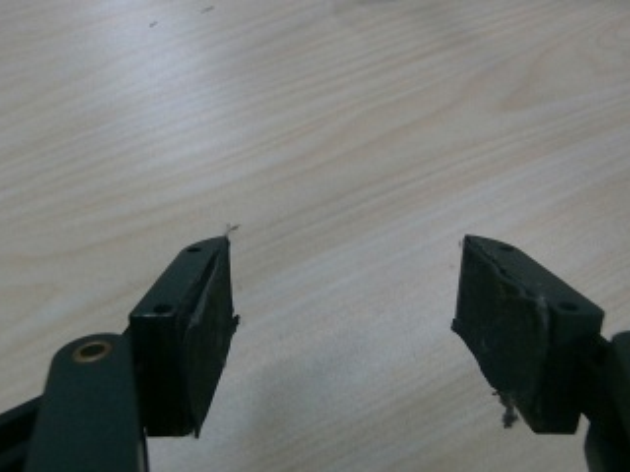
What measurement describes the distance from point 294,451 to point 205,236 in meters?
0.08

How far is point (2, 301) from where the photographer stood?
0.16 m

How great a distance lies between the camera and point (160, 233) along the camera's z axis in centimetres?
16.9

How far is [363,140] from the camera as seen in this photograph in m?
0.19

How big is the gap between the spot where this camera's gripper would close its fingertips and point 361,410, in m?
0.05

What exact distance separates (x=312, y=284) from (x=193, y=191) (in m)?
0.07

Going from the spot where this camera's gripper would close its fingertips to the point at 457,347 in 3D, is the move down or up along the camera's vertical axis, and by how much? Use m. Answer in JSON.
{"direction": "down", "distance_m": 0.029}

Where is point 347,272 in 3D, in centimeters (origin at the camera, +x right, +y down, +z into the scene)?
(1.2, 1.3, 15.6)

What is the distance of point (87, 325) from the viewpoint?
0.15 meters

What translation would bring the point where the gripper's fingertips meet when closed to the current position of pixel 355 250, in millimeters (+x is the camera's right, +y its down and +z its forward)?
(6, -2, 47)

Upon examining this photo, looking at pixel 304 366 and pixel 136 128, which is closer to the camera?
pixel 304 366

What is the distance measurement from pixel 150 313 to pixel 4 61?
247 millimetres

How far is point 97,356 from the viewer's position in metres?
0.06

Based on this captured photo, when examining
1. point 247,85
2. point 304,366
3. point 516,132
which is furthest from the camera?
point 247,85

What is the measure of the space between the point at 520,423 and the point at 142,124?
195mm

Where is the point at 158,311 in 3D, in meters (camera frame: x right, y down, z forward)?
(-0.026, 0.013, 0.071)

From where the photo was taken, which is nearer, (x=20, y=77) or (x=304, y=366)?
(x=304, y=366)

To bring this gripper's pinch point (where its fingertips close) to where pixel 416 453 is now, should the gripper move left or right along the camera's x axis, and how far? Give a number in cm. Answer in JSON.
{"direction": "right", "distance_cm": 2.0}

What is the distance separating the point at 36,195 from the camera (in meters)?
0.18

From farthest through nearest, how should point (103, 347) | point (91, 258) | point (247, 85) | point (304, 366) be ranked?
point (247, 85) > point (91, 258) > point (304, 366) > point (103, 347)

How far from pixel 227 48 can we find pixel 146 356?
0.20 meters

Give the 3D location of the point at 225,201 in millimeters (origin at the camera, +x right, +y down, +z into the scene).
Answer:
(-37, -14, 176)

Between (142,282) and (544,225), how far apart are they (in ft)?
0.50

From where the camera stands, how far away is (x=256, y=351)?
14.2cm

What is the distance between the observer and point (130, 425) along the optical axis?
0.171 feet

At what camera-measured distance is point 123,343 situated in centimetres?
6.7

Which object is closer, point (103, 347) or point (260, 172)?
point (103, 347)
